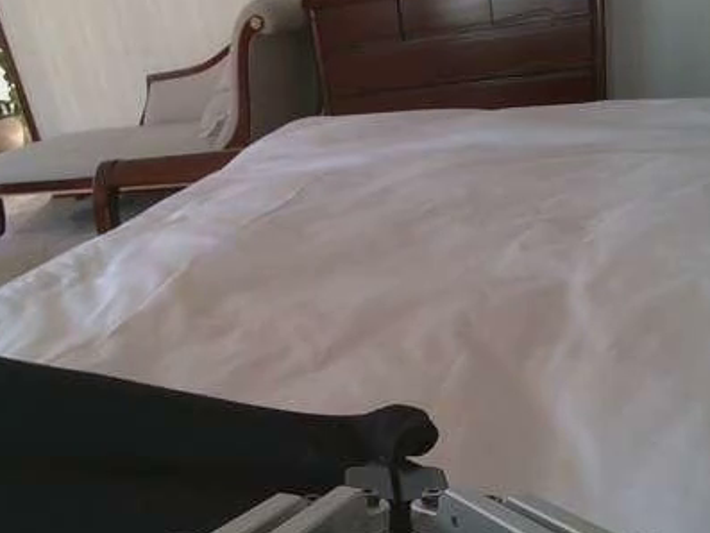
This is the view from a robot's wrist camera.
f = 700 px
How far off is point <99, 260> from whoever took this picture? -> 87.5 cm
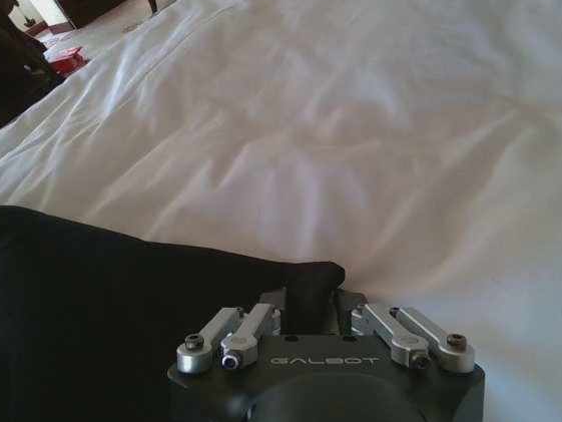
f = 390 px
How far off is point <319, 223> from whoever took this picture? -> 24.6 cm
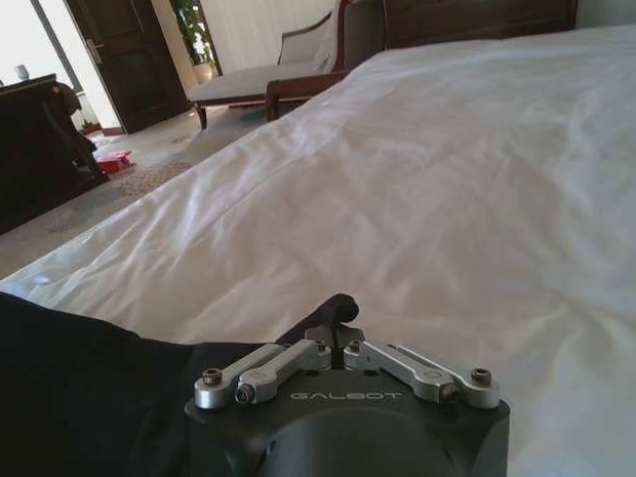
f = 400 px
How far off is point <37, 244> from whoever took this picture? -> 231.1 cm
